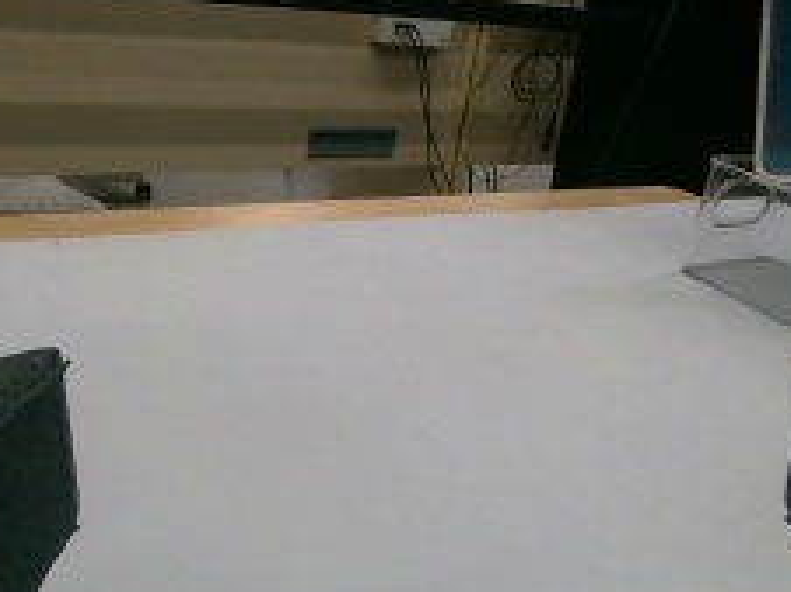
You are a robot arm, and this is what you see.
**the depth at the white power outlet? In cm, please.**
153.4

